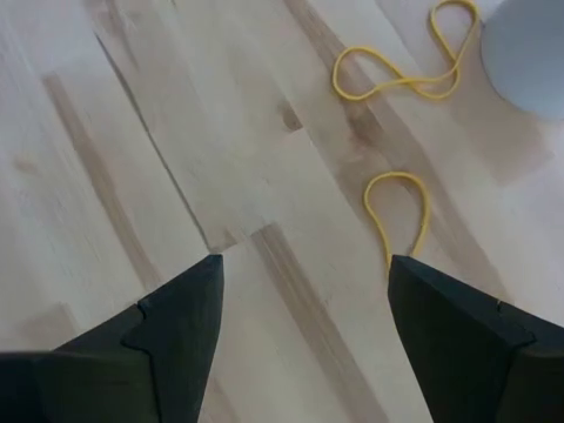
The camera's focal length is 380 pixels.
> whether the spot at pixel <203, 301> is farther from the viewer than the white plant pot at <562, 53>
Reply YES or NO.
NO
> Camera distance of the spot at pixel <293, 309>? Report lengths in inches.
about 8.7 inches
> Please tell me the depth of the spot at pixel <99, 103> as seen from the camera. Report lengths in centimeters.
about 23.9 centimeters
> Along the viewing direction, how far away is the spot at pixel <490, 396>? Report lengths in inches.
about 2.6 inches
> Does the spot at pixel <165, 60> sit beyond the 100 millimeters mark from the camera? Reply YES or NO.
YES
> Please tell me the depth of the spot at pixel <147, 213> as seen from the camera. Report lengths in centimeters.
about 22.9 centimeters
